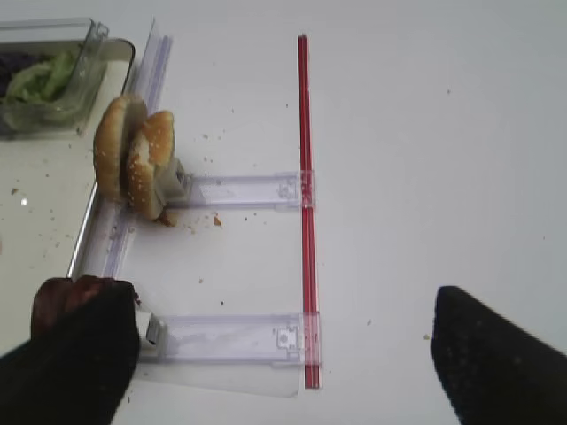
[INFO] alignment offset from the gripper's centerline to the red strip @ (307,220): 0.021 meters to the right and 0.083 meters down
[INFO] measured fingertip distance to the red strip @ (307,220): 0.262 meters
